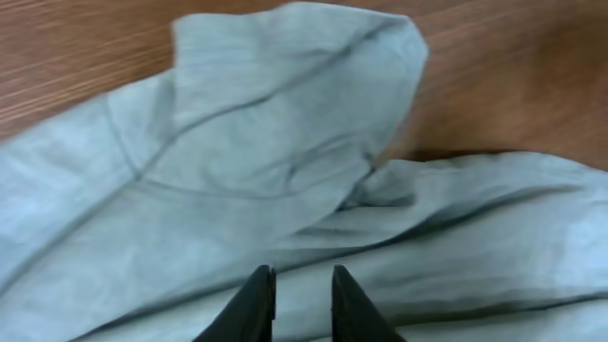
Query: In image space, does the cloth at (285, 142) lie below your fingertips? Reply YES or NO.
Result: NO.
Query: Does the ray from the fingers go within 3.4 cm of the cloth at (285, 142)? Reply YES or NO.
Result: YES
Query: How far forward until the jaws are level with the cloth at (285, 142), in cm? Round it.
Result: 8 cm more.
